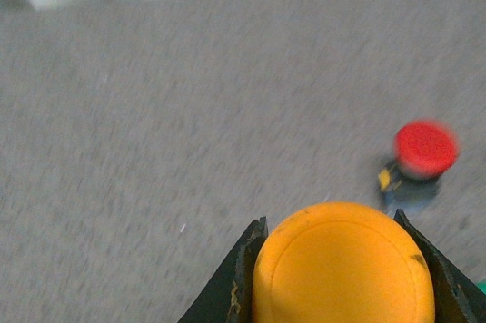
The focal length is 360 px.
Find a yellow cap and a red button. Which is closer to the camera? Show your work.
Yellow cap: at (343, 294), depth ≈ 7.3 cm
Red button: at (424, 144), depth ≈ 22.2 cm
Depths: 7.3 < 22.2
Closer to the camera: yellow cap
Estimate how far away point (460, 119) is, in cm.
32.9
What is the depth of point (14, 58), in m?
0.400
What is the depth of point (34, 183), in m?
0.303
